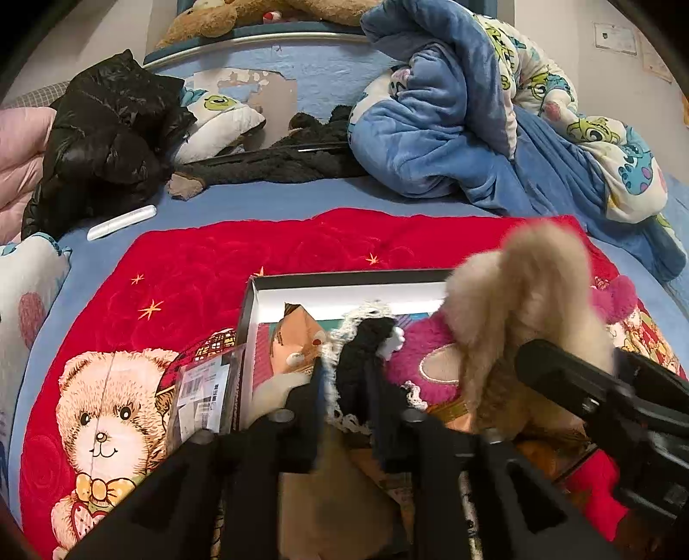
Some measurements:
Tell me by how much the point at [424, 198] is farther from the camera than the point at [122, 263]. I need it in mm. Roughly is fine.
=> 254
Quick one: depth of the point at [523, 365] in mm? Roughly is fine.
=> 87
Does the point at [502, 393] or the point at [251, 368] sit farther from the camera?
=> point at [251, 368]
The point at [473, 460] — depth in mm? Roughly is fine.
=> 61
how far is it the point at [502, 393] to the point at [266, 133]
I need it in mm. Roughly is fine.
=> 991
